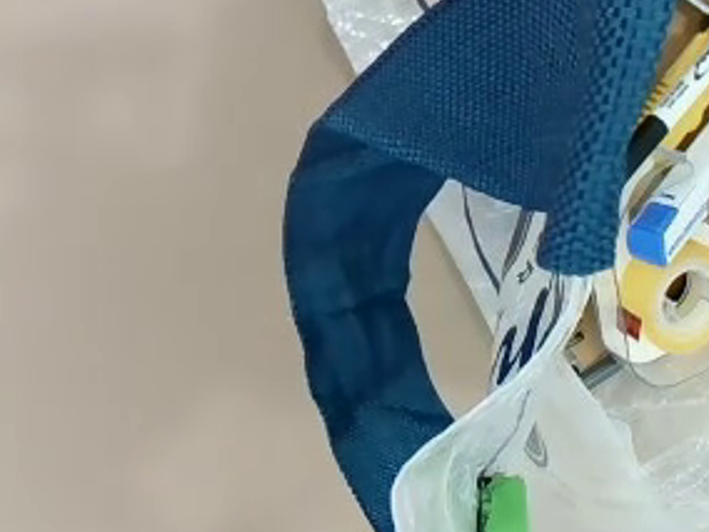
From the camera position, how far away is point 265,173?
1.192ft

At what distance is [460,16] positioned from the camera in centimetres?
10.9

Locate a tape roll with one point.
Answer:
(677,300)

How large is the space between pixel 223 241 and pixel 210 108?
0.176 ft

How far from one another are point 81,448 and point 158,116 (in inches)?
5.72

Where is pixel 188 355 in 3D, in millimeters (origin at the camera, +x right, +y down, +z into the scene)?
(-70, 37, 375)

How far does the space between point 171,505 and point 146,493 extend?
1.2 cm

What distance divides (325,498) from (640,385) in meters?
0.147

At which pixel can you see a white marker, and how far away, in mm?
(702, 168), 319 mm

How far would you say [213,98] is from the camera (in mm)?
354

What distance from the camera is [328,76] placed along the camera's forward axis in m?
0.358

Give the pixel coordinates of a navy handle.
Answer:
[353,246]

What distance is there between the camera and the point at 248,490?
0.391 m

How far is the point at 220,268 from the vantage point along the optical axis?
369mm

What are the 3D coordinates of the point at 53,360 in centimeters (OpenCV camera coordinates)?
(-12.8, 4.0, 36.9)

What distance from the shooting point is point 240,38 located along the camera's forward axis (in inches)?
13.81

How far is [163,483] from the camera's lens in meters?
0.385
